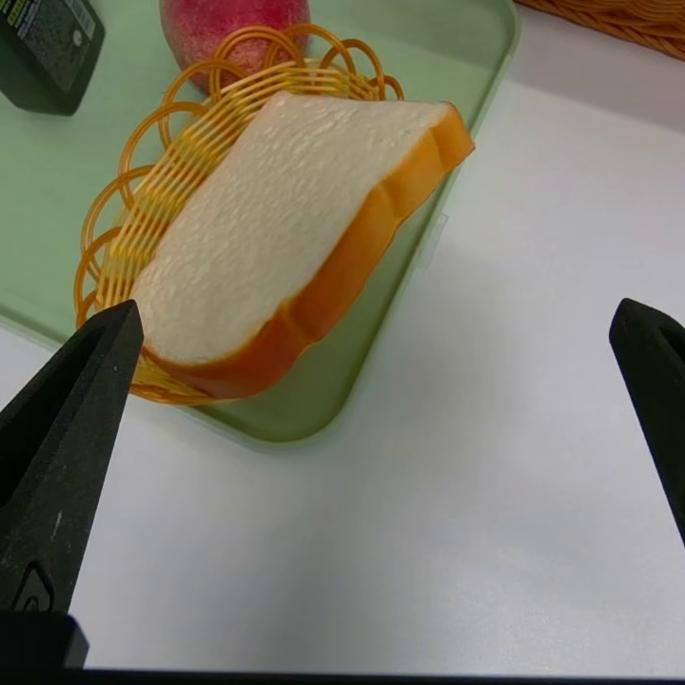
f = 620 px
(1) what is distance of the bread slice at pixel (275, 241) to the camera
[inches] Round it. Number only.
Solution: 9
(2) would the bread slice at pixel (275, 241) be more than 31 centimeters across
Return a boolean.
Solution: false
